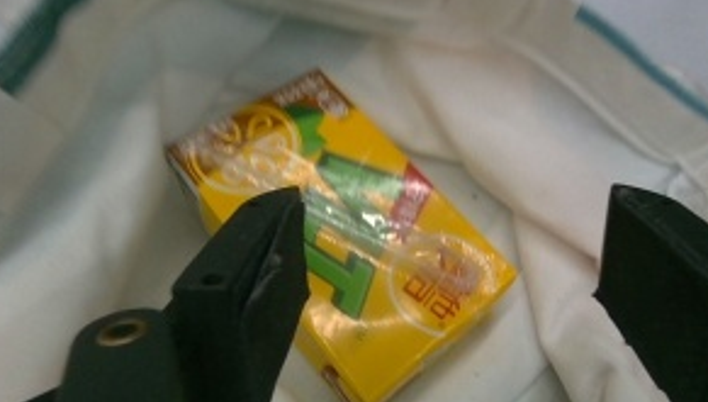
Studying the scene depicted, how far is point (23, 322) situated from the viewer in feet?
0.457

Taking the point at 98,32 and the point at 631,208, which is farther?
the point at 98,32

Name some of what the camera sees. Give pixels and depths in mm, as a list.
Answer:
- carton [344, 232]: 169 mm

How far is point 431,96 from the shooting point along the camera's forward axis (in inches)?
8.45

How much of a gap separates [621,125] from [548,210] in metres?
0.048

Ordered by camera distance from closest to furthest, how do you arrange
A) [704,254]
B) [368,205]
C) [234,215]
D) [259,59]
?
[704,254] < [234,215] < [368,205] < [259,59]

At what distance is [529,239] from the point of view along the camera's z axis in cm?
20.7

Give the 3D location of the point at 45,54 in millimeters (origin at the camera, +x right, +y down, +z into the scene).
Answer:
(-73, -35, 131)

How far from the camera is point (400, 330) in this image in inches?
6.08

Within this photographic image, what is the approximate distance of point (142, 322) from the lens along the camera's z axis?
7.1cm

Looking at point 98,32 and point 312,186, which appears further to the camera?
point 312,186

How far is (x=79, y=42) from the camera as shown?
139mm

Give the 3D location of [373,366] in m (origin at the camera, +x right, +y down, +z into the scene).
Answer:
(0.006, 0.046, 0.149)

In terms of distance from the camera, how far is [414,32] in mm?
207

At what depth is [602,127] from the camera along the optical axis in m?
0.207

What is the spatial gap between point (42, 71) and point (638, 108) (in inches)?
7.72

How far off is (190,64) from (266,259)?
12.4 cm

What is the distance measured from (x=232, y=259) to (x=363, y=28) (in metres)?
0.149
